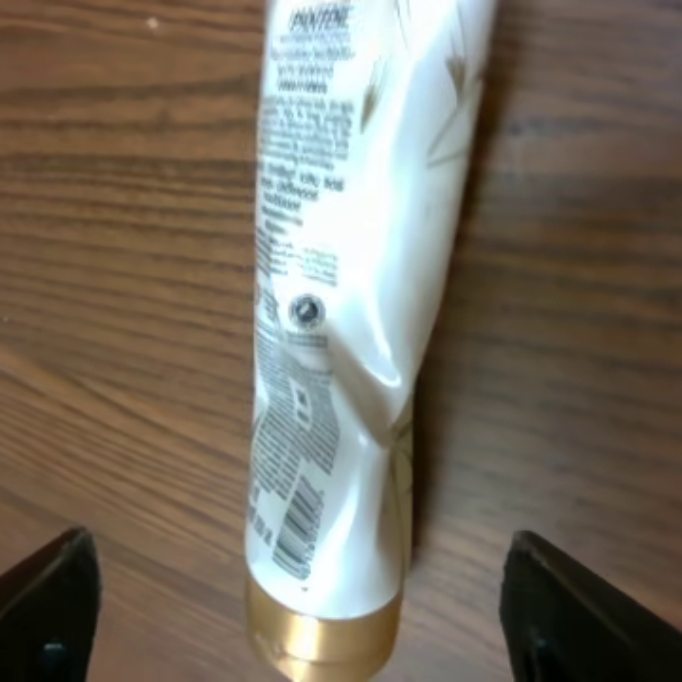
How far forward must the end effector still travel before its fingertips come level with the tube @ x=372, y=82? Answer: 2.1 in
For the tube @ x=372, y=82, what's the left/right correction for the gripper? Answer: Right: 0.5 in
